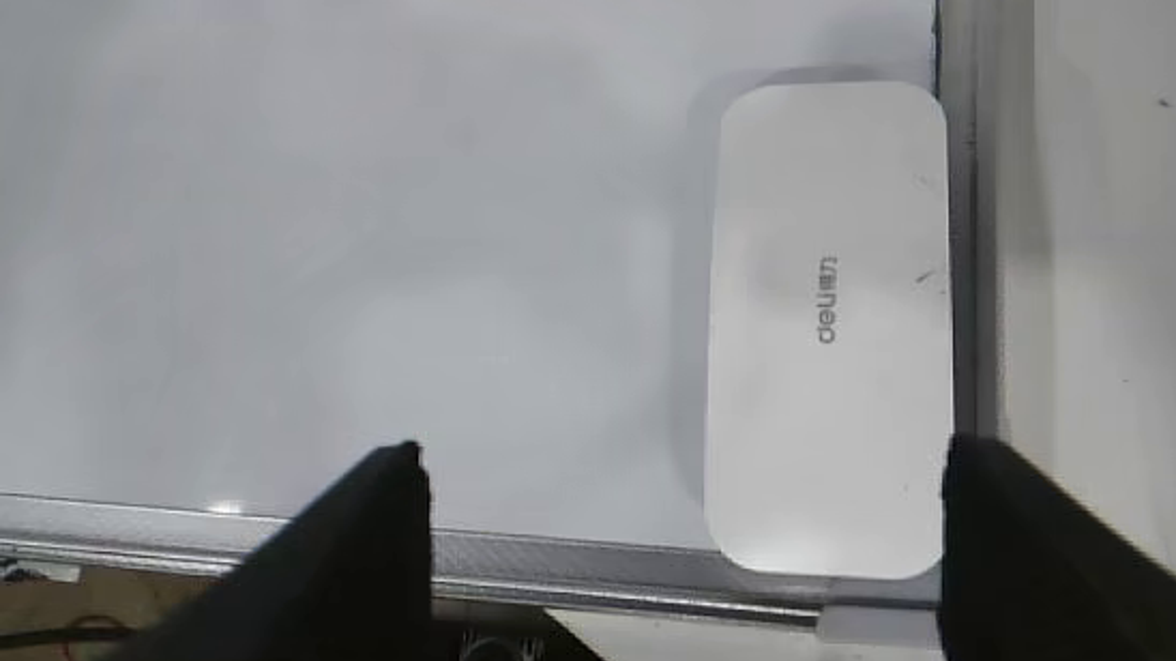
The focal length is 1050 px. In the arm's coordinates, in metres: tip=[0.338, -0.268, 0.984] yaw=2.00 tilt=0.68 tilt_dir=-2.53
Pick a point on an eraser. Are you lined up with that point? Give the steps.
Eraser: at (835, 329)
Spot straight below the gripper: (757, 529)
Gap right in the image ~ 0.021 m
Gap up in the image ~ 0.048 m
Image right, in the arm's axes = (cos(yaw), sin(yaw)) = (cos(2.00), sin(2.00)) = (-0.416, 0.909)
Image up, in the arm's axes = (-sin(yaw), cos(yaw)) = (-0.909, -0.416)
Move = gap right * image right + gap up * image up = 0.021 * (-0.416, 0.909) + 0.048 * (-0.909, -0.416) = (-0.052, -0.001) m
Goal = tip + move = (0.338, -0.268) + (-0.052, -0.001) = (0.286, -0.269) m
Length of the move = sqrt((-0.052)**2 + (-0.001)**2) = 0.052 m
Lined up (within 0.02 m)? 0.052 >= 0.02, so no
